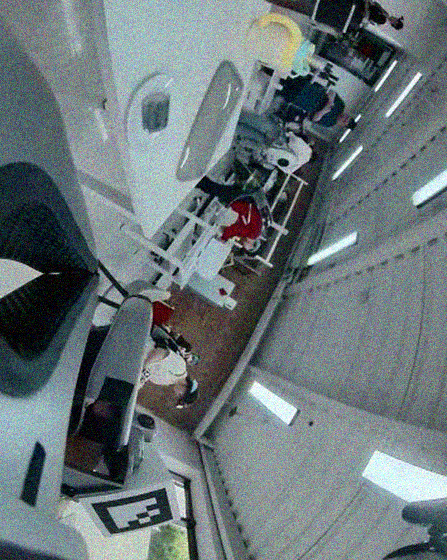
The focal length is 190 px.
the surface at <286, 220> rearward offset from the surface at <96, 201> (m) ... 3.28
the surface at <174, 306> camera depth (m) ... 3.90
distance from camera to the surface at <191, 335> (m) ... 3.85
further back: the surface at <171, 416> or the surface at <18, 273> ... surface at <171, 416>
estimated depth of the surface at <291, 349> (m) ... 3.19
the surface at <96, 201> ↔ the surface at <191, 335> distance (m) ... 3.24
